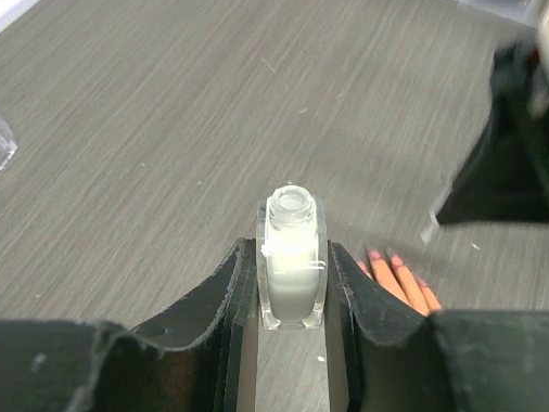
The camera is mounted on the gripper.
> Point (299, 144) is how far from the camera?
45.5 centimetres.
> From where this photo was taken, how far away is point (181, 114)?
47.5 centimetres.
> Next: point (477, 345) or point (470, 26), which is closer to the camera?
Point (477, 345).
